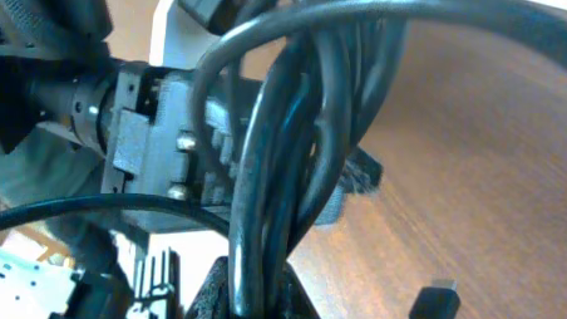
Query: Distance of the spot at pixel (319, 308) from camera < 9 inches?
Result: No
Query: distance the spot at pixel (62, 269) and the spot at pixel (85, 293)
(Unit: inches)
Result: 1.4 inches
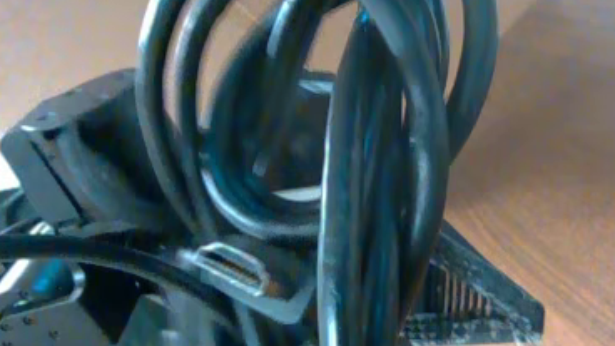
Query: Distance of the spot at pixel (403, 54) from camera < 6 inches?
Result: Yes
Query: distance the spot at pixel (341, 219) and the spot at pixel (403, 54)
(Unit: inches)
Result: 1.1 inches
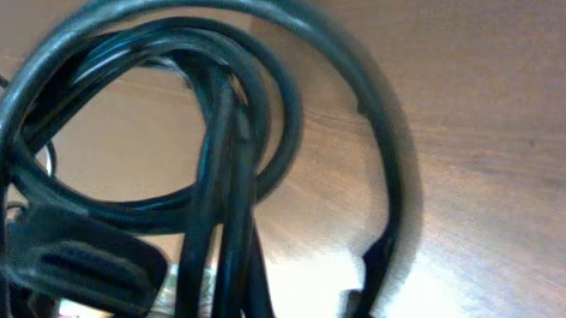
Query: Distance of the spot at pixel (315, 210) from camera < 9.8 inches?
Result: No
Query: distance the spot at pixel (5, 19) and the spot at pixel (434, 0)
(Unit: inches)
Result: 29.5 inches
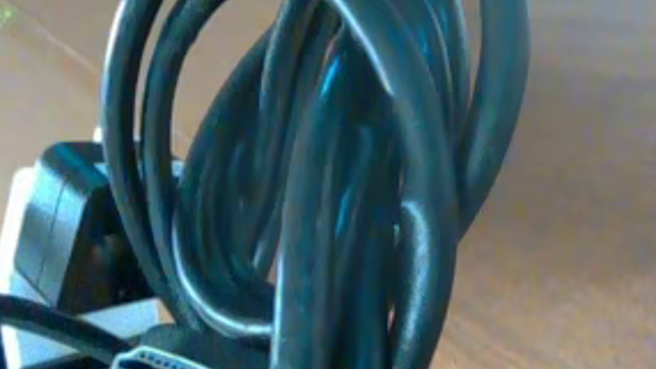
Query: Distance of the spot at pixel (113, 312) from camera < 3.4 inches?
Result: No
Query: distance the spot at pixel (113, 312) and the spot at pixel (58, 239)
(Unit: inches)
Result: 1.1 inches
